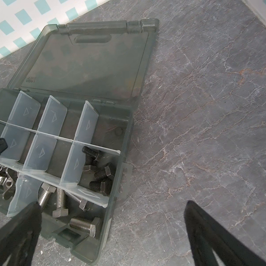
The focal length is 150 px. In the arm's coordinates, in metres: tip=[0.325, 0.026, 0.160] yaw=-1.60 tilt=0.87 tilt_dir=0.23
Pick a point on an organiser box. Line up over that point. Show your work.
Organiser box: pixel (88, 69)
Where the gripper would land: (139, 198)
Offset right in the image ≈ -0.095 m
Offset up in the image ≈ 0.245 m
Image right, in the arm's axes = (cos(yaw), sin(yaw)) = (cos(-1.60), sin(-1.60)) = (-0.029, -1.000)
Image up, in the arm's axes = (-sin(yaw), cos(yaw)) = (1.000, -0.029)
Move = offset right × image right + offset up × image up = -0.095 × (-0.029, -1.000) + 0.245 × (1.000, -0.029) = (0.248, 0.088) m
New position = tip + move = (0.325, 0.026) + (0.248, 0.088) = (0.573, 0.114) m
Length of the move = √(0.248² + 0.088²) = 0.263 m
Already lined up (within 0.02 m)? 0.263 ≥ 0.02, so no
